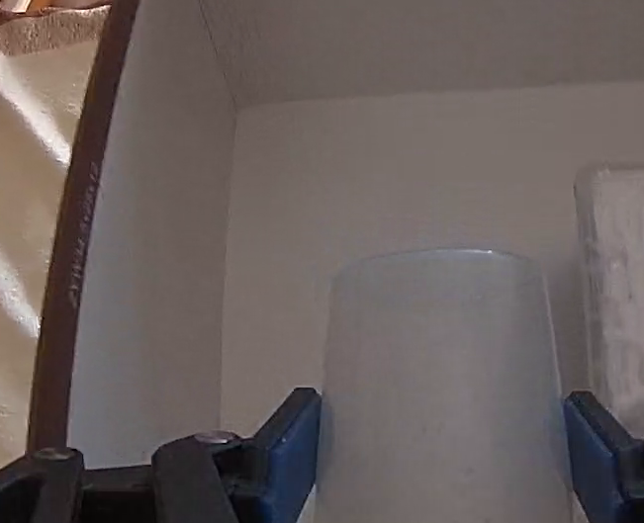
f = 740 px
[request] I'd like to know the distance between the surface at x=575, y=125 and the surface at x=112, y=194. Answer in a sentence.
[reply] The surface at x=575, y=125 and the surface at x=112, y=194 sit about 183 mm from each other.
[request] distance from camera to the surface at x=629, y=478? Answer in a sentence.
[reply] The surface at x=629, y=478 appears at a camera distance of 92 mm.
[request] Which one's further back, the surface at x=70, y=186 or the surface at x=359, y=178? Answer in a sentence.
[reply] Between the surface at x=70, y=186 and the surface at x=359, y=178, the more distant from the lens is the surface at x=359, y=178.
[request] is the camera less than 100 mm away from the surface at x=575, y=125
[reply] no
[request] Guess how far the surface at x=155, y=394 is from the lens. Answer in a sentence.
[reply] In camera coordinates, the surface at x=155, y=394 has a depth of 183 mm.
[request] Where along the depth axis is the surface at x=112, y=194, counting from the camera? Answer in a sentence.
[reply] The camera is separated from the surface at x=112, y=194 by 166 mm.
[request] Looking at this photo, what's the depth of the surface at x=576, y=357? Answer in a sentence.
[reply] The z-distance from the camera to the surface at x=576, y=357 is 228 mm.
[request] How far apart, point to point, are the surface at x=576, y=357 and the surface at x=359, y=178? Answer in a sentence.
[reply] Measured in 3D, the distance from the surface at x=576, y=357 to the surface at x=359, y=178 is 103 mm.
